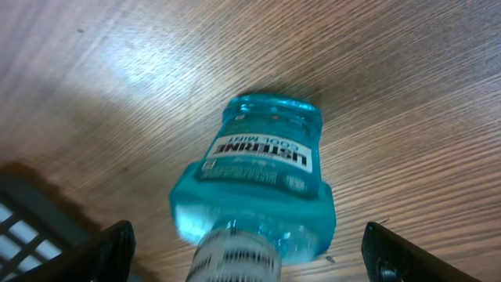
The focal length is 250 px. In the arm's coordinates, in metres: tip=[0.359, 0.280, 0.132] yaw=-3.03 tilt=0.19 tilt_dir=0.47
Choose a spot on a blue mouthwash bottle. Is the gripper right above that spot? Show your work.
Blue mouthwash bottle: at (253, 204)
Where the gripper would land: (247, 233)
Offset right in the picture ≈ 0.001 m
Offset up in the picture ≈ 0.006 m
Picture right, in the arm's axes = (cos(yaw), sin(yaw)) = (cos(-3.03), sin(-3.03)) = (-0.994, -0.111)
Picture up, in the arm's axes = (-sin(yaw), cos(yaw)) = (0.111, -0.994)
Move = offset right * picture right + offset up * picture up = 0.001 * (-0.994, -0.111) + 0.006 * (0.111, -0.994) = (0.000, -0.006) m
New position = tip + move = (0.359, 0.280) + (0.000, -0.006) = (0.359, 0.274) m
Distance to move = sqrt(0.000^2 + (-0.006)^2) = 0.006 m
Lined up (within 0.02 m)? 0.006 < 0.02, so yes
